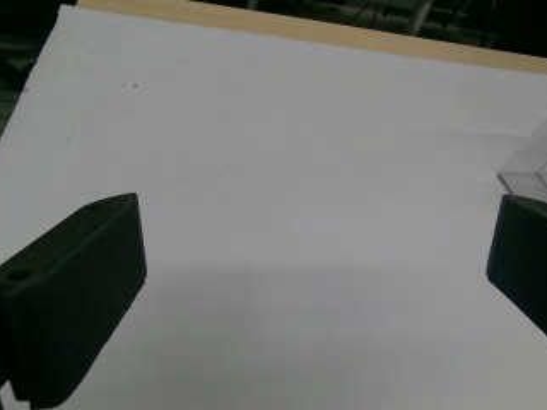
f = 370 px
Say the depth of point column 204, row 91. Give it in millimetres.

It's roughly 285 mm from the lens.

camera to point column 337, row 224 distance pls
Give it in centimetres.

Somewhere near 22.4 cm.

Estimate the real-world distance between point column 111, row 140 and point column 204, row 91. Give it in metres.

0.084 m or so.

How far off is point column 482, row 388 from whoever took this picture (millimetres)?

Approximately 173 mm.

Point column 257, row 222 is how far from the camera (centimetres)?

21.3 cm, roughly.

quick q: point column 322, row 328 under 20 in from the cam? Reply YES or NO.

YES

